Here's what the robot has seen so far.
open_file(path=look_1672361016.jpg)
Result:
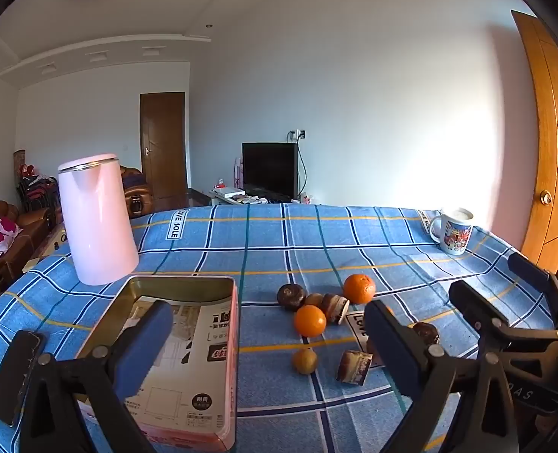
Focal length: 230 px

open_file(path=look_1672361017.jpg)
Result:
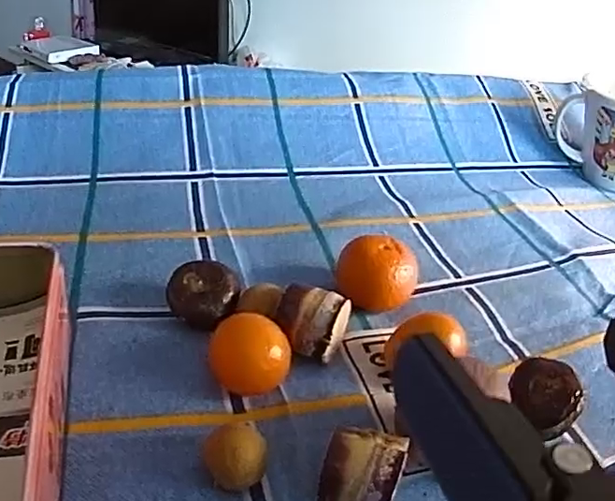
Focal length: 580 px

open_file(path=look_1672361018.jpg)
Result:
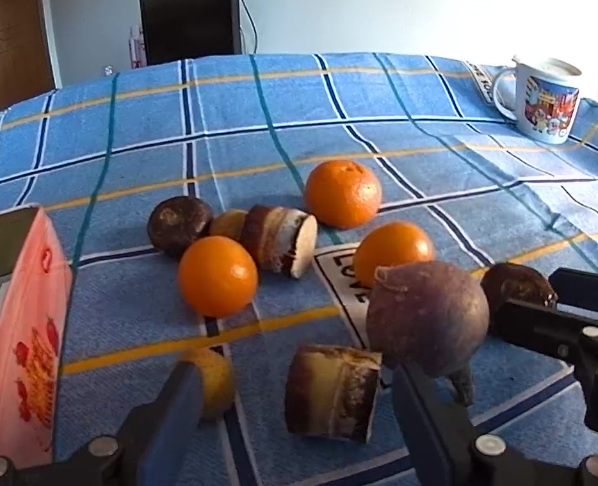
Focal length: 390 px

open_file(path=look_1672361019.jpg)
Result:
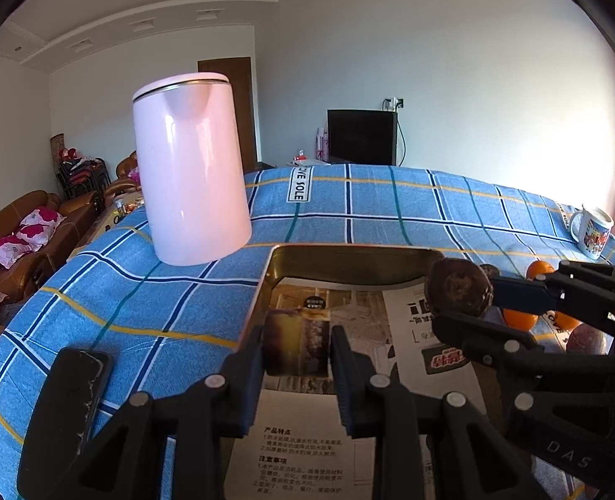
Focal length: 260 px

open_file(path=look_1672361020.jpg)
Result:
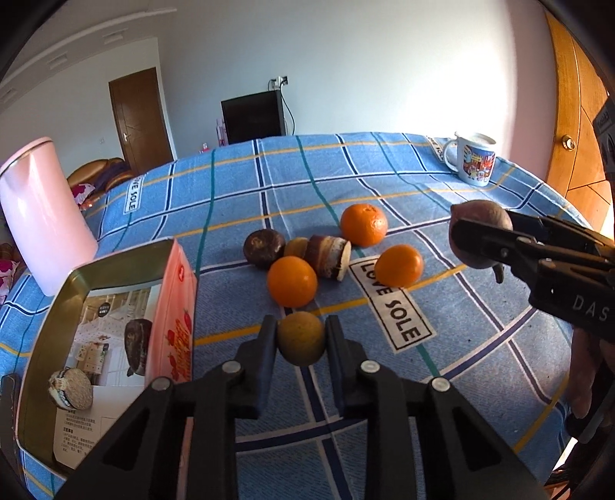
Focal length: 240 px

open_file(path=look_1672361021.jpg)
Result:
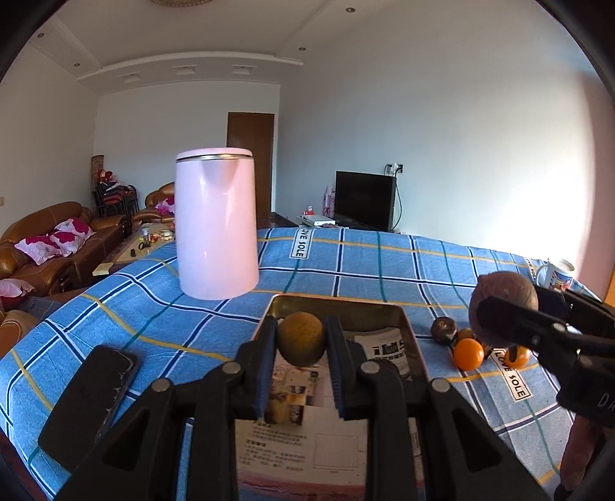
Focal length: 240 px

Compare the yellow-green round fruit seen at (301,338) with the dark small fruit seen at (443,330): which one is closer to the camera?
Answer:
The yellow-green round fruit.
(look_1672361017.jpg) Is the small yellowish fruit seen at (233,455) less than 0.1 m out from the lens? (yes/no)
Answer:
No.
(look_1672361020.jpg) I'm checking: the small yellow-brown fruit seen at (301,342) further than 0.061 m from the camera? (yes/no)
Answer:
Yes.
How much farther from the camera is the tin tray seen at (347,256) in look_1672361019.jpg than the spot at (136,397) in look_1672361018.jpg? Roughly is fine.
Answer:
0.09 m.
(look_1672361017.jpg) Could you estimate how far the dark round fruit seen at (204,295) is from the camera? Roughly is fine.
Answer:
0.29 m.
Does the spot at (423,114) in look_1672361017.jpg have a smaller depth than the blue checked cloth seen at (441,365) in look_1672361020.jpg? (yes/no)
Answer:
No.
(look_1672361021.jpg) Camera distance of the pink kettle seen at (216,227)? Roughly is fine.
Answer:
0.30 m.
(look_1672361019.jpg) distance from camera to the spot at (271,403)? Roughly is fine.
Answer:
0.13 m.
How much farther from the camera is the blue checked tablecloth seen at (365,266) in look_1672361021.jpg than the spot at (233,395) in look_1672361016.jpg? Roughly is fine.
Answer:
0.28 m.
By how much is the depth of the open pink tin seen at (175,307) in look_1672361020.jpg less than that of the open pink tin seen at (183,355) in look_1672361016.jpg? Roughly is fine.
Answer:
0.06 m.
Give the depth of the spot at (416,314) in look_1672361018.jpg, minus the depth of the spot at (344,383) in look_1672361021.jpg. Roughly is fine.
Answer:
0.05 m.
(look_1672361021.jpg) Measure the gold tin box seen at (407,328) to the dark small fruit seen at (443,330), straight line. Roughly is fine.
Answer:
0.08 m.
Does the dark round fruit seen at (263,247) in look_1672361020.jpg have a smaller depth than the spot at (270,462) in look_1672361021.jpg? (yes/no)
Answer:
No.
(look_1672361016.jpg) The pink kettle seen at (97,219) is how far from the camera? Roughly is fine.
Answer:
0.29 m.
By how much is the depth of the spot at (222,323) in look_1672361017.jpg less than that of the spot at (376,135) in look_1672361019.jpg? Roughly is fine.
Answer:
1.34 m.
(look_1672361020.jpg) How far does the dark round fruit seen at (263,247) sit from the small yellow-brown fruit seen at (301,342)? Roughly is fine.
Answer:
0.12 m.
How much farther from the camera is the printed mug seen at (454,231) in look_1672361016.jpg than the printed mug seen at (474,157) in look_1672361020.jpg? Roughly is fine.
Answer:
0.10 m.
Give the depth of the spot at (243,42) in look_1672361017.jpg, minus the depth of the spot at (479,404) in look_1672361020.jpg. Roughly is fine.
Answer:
1.71 m.
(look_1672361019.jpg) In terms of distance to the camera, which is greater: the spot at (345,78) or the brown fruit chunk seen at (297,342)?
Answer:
The spot at (345,78).
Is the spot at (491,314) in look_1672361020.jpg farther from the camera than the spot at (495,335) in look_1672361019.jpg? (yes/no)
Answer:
Yes.
